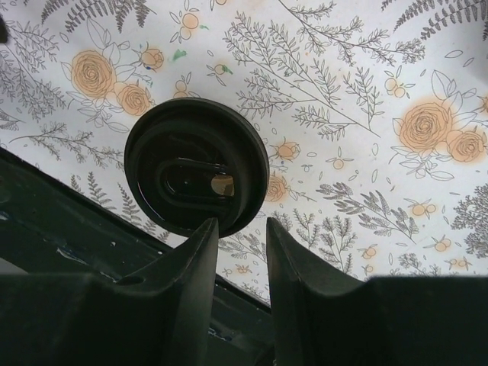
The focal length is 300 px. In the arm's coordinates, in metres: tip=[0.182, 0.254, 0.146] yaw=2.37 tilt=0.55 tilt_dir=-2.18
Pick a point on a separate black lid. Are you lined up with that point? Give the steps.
Separate black lid: at (197, 167)
Going straight down, the gripper lands at: (245, 210)
Error right in the image ~ -0.027 m
Error up in the image ~ 0.023 m
Image right, in the arm's axes = (cos(yaw), sin(yaw)) = (cos(2.37), sin(2.37)) = (-0.717, 0.697)
Image up, in the arm's axes = (-sin(yaw), cos(yaw)) = (-0.697, -0.717)
Move = error right * image right + error up * image up = -0.027 * (-0.717, 0.697) + 0.023 * (-0.697, -0.717) = (0.003, -0.035) m
Goal = tip + move = (0.182, 0.254) + (0.003, -0.035) = (0.185, 0.219) m
Distance to move = sqrt(0.003**2 + (-0.035)**2) = 0.035 m
Lined up (within 0.02 m)? 0.035 >= 0.02, so no
